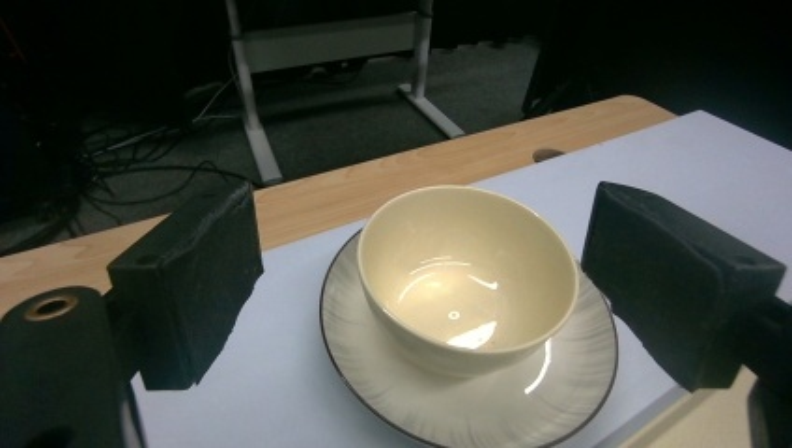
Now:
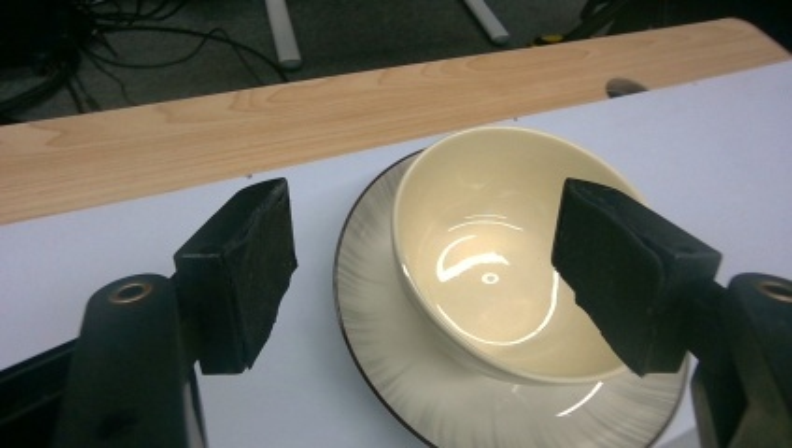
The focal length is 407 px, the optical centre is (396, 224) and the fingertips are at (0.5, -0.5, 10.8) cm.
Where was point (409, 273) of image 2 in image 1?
[381, 302]
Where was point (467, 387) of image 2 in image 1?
[442, 397]
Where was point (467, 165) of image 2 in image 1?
[415, 217]
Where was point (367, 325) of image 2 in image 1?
[351, 356]
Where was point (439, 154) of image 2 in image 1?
[390, 209]
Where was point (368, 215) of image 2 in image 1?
[343, 269]
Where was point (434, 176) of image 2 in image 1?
[389, 229]
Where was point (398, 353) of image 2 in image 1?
[381, 378]
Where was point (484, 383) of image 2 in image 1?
[456, 391]
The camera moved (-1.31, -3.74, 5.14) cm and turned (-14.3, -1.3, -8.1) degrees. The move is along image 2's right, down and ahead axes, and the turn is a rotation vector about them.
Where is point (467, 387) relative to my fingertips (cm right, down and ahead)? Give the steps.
In image 1: (442, 397)
Lens distortion: small
With the camera's turn undone = (442, 397) rotated by (14.3, 1.3, 8.1) degrees = (432, 292)
Parallax in y = 292 - 387 = -95 px
Pixels from centre = 292 - 224 = 68 px
Depth = (focal length × move down - pixels from centre × move ahead) / parallax = (407 × (-3.74) - 68 × 5.14) / (-95) = (-1522.18 - 349.52) / (-95) = -1871.7 / (-95) = 19.7 cm
Right of the camera = (x - centre x) × depth / focal length = (467 - 396) × 19.7 / 407 = 3.4 cm
Down from the camera = (y - centre y) × depth / focal length = (387 - 224) × 19.7 / 407 = 7.9 cm
From the fingertips = (right, down, depth) - fingertips = (3.4, 7.9, 19.7) - (0.5, -0.5, 10.8) = (2.9, 8.4, 8.9) cm
If I closed now, would that point be between the fingertips? no
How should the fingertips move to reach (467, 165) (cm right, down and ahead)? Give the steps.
In image 1: (415, 217)
Lens distortion: small
With the camera's turn undone = (415, 217) rotated by (14.3, 1.3, 8.1) degrees = (433, 117)
Parallax in y = 117 - 165 = -48 px
Pixels from centre = 117 - 224 = -107 px
Depth = (focal length × move down - pixels from centre × move ahead) / parallax = (407 × (-3.74) - (-107) × 5.14) / (-48) = (-1522.18 - (-549.98)) / (-48) = -972.2 / (-48) = 20.3 cm
Right of the camera = (x - centre x) × depth / focal length = (467 - 396) × 20.3 / 407 = 3.5 cm
Down from the camera = (y - centre y) × depth / focal length = (165 - 224) × 20.3 / 407 = -2.9 cm
From the fingertips = (right, down, depth) - fingertips = (3.5, -2.9, 20.3) - (0.5, -0.5, 10.8) = (3.0, -2.4, 9.5) cm
If I closed now, would that point be between the fingertips? no
